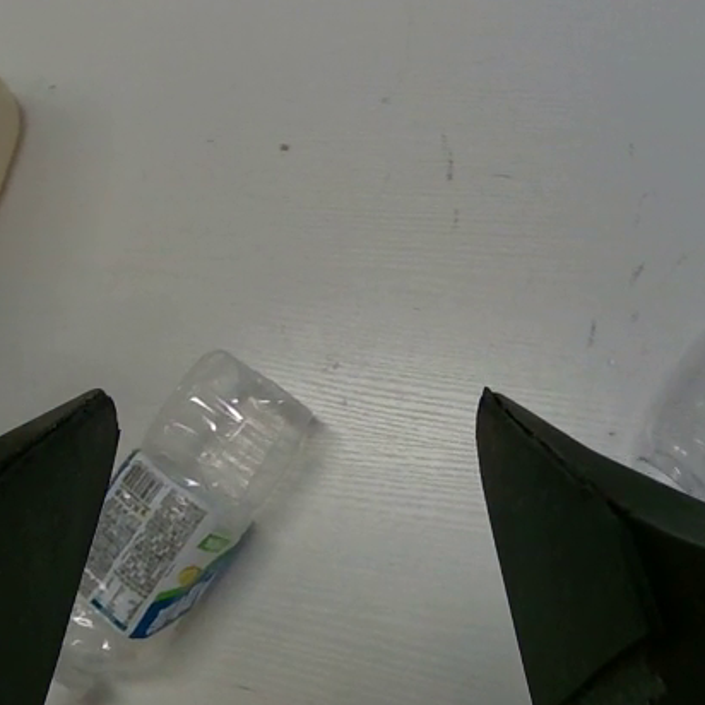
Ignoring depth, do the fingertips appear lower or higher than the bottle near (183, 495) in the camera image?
higher

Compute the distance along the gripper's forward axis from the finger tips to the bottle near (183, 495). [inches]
2.4 in

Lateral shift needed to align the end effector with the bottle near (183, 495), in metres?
left 0.061 m

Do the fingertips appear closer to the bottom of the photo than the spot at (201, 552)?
no

